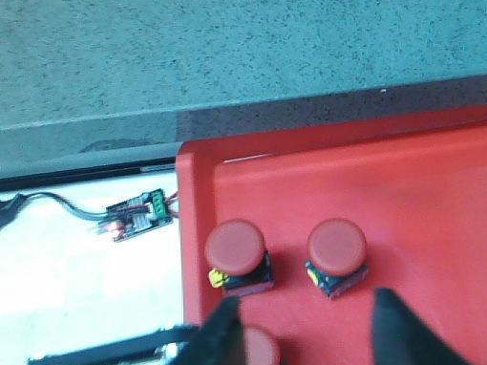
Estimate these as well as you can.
object length the small circuit board at (143,213) ... 6 cm.
closer one (the small circuit board at (143,213), the red button at (234,249)) ... The red button.
the small circuit board at (143,213) real width ... 3 cm.
the red button at (234,249) breadth ... 4 cm.
